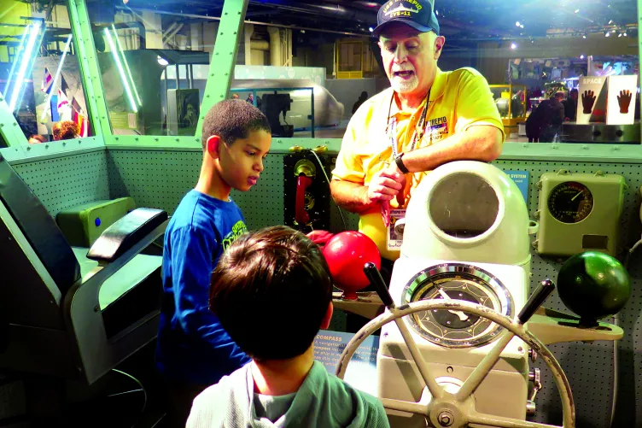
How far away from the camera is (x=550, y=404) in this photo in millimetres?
2521

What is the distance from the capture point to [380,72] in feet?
47.8

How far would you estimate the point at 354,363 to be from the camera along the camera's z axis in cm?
160

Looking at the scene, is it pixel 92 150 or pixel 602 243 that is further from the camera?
pixel 92 150

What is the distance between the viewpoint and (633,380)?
7.84ft

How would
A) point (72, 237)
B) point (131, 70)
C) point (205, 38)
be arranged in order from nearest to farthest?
1. point (72, 237)
2. point (131, 70)
3. point (205, 38)

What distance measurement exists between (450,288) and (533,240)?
1.21 metres

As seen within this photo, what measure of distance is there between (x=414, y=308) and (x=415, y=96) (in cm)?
120

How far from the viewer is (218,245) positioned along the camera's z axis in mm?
1654

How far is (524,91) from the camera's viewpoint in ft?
33.9

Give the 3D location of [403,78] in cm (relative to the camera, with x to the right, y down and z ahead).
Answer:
(30, -50, 201)

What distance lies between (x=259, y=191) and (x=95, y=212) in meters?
0.85

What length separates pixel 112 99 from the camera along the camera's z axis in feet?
12.5

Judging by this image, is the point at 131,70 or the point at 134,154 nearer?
the point at 134,154

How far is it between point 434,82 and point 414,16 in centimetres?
26

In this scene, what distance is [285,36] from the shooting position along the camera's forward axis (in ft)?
48.1

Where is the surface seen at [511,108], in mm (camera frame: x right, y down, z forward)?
(3465, -1922, 9992)

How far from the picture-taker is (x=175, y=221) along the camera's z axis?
5.35ft

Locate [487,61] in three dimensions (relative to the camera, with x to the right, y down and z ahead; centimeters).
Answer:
(490, -446, 1616)

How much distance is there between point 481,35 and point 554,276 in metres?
14.3

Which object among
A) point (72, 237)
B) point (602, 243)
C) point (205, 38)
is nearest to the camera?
point (602, 243)

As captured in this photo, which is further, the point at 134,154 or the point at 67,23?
the point at 67,23

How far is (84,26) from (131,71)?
101 inches
